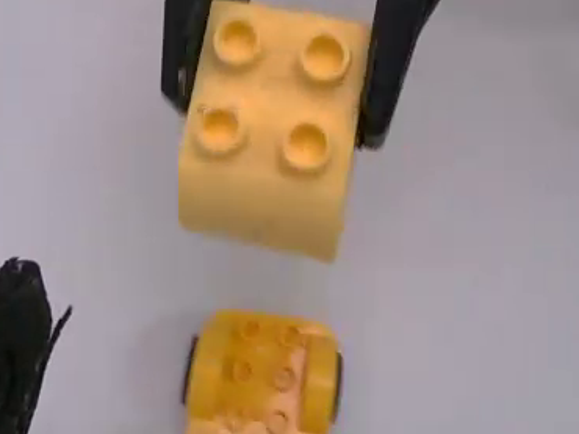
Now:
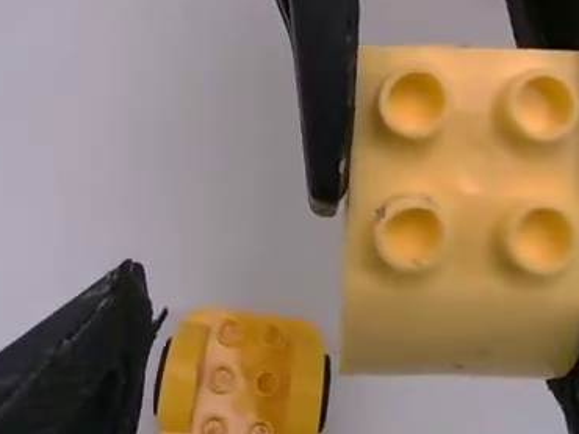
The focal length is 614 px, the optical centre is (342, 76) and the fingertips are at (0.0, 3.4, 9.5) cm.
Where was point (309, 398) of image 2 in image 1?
[323, 391]
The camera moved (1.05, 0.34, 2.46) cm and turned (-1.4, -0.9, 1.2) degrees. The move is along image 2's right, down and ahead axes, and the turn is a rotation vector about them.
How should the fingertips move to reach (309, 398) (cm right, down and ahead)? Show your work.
In image 1: (323, 391)
Lens distortion: small
Without the rotation = (323, 391) rotated by (1.4, 0.9, -1.2) degrees = (339, 372)
Disparity in x = 339 - 309 = 30 px
Pixels from centre = 339 - 342 = -3 px
Depth = (focal length * move right - pixels from centre * move ahead) / disparity = (614 * 1.05 - (-3) * 2.46) / 30 = (644.7 - (-7.38)) / 30 = 652.08 / 30 = 21.7 cm
Right of the camera = (x - centre x) * depth / focal length = (309 - 342) * 21.7 / 614 = -1.2 cm
Down from the camera = (y - centre y) * depth / focal length = (398 - 76) * 21.7 / 614 = 11.4 cm
From the fingertips = (right, down, depth) - fingertips = (-1.2, 11.4, 21.7) - (0.0, 3.4, 9.5) = (-1.2, 8.0, 12.2) cm
Between the fingers? no
